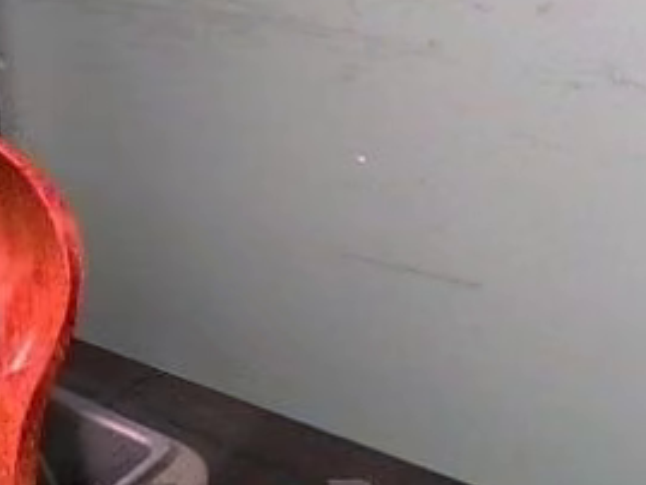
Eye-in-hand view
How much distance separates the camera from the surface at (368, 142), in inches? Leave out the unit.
30.5
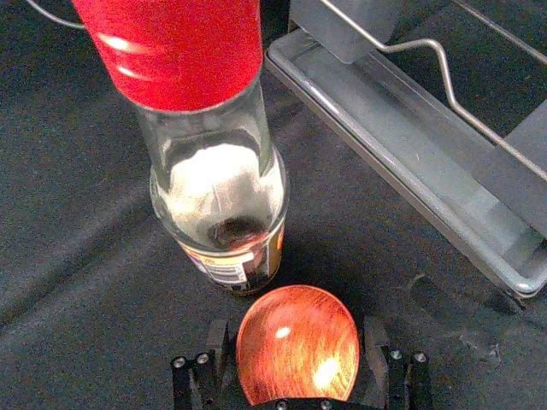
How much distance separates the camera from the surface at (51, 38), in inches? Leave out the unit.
10.7
